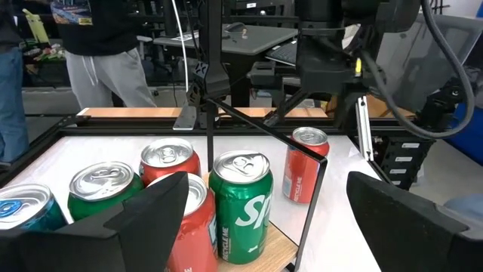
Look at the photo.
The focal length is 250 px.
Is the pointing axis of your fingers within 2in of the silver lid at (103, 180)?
no
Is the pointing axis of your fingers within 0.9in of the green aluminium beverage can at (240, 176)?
no
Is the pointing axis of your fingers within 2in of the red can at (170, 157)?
no
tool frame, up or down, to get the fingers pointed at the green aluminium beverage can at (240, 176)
Move the gripper down.
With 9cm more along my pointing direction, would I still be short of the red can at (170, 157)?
yes
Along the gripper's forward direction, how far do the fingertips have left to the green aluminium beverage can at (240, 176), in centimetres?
About 10.2cm along the axis.
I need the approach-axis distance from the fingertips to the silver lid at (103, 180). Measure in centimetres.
Looks like 9.2cm.
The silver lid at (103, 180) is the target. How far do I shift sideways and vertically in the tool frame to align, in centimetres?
It's 13.5cm left and 5.3cm down.
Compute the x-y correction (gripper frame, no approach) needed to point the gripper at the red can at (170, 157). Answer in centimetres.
It's 8.7cm left and 5.0cm down.
